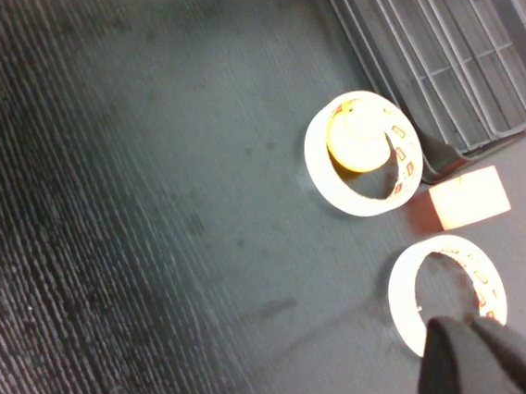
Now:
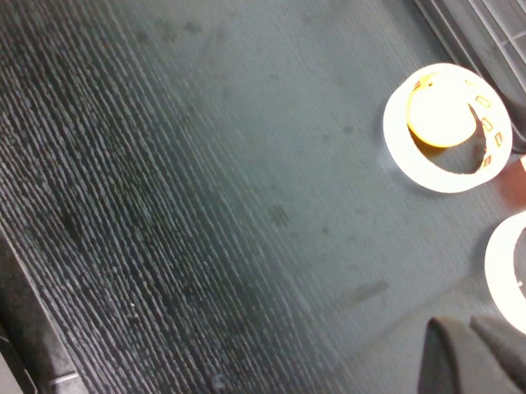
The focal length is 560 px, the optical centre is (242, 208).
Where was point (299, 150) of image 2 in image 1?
[221, 161]
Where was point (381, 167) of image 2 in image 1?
[300, 186]
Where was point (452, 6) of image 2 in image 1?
[378, 37]
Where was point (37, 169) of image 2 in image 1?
out of view
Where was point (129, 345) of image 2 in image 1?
[22, 351]
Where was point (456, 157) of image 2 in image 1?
[369, 182]
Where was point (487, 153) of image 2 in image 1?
[398, 181]
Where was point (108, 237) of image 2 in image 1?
[10, 234]
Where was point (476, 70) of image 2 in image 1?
[394, 101]
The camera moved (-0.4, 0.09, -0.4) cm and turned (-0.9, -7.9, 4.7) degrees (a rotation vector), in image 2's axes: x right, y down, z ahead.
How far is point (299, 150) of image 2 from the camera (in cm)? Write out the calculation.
In image 1: (221, 161)
Lens distortion: small
With the camera's turn undone = (221, 161) rotated by (0.9, 7.9, -4.7) degrees = (294, 151)
Parallax in x = 294 - 299 = -5 px, too small to triangulate
Depth by eye ~ 38.0 cm
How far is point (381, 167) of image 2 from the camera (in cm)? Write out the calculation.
In image 1: (300, 186)
Lens distortion: small
With the camera's turn undone = (300, 186) rotated by (0.9, 7.9, -4.7) degrees = (377, 169)
Parallax in x = 377 - 381 = -4 px, too small to triangulate
Depth by eye ~ 39.4 cm
